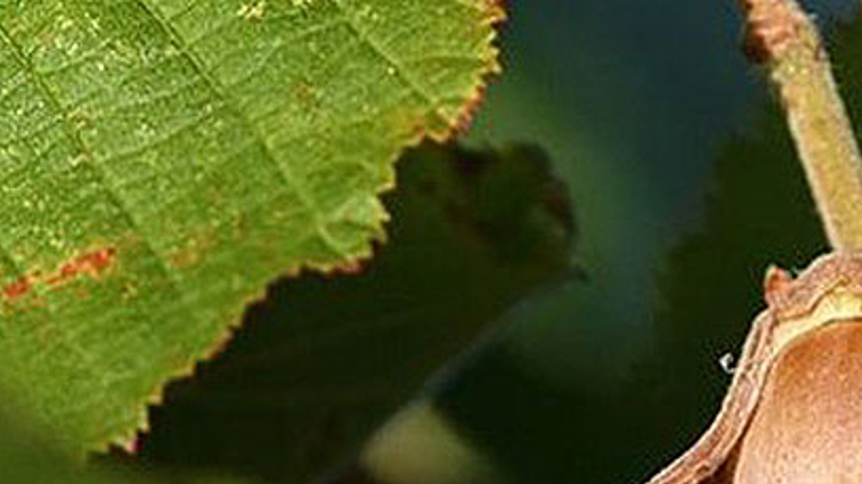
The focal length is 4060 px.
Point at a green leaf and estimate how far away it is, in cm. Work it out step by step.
Location: (372, 320)
Edges: (174, 463), (550, 176)
Apparent size = √((550 - 174)² + (463 - 176)²) = 473 px
Real size ≈ 2.8 cm
Depth = focal length · real size / apparent size = 4060 · 2.8 / 473 = 24.0 cm
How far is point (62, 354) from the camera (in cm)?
19.9
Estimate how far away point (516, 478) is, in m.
0.282
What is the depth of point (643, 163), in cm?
31.5
